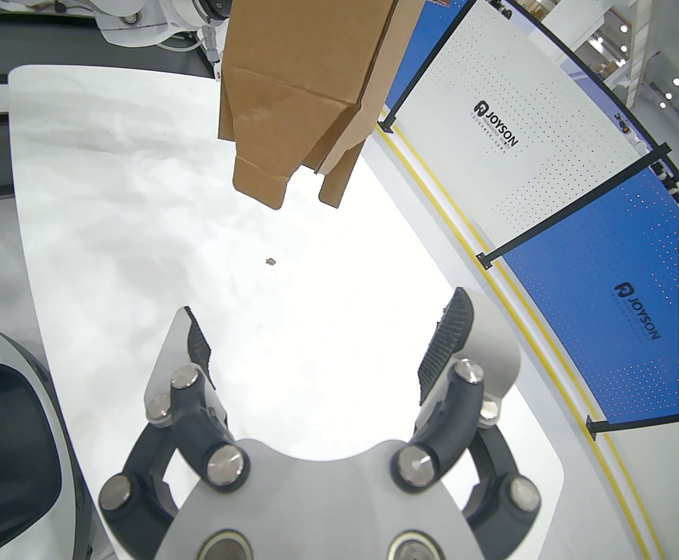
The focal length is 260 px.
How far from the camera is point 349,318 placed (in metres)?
0.387

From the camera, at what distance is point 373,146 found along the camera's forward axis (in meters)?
2.009

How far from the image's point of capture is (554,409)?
1.538m

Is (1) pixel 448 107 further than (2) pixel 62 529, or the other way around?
(1) pixel 448 107

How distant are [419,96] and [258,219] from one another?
7.458ft

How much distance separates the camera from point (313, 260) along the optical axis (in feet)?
1.337

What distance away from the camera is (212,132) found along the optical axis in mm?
439

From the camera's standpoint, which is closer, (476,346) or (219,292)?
(476,346)

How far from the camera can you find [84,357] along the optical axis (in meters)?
0.232

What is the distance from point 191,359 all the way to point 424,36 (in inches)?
100.84

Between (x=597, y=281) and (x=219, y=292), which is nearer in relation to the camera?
(x=219, y=292)

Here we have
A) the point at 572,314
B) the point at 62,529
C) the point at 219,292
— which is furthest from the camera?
the point at 572,314

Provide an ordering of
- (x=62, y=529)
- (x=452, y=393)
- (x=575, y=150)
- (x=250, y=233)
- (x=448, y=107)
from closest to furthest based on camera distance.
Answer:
(x=452, y=393) → (x=62, y=529) → (x=250, y=233) → (x=575, y=150) → (x=448, y=107)

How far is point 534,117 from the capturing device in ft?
4.762

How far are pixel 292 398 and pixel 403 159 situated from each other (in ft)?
7.412

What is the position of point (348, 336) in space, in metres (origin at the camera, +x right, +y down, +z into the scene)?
(0.032, 0.086, 0.372)

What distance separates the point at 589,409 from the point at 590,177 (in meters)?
1.573

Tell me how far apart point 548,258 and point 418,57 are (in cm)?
174.8

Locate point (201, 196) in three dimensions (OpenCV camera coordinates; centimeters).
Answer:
(-18.0, -11.7, 37.0)

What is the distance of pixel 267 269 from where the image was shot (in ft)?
1.192

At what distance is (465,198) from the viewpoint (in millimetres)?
1956

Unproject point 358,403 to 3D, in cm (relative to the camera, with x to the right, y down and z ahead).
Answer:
(4.3, 16.4, 33.2)

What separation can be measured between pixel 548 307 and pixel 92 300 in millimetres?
2327
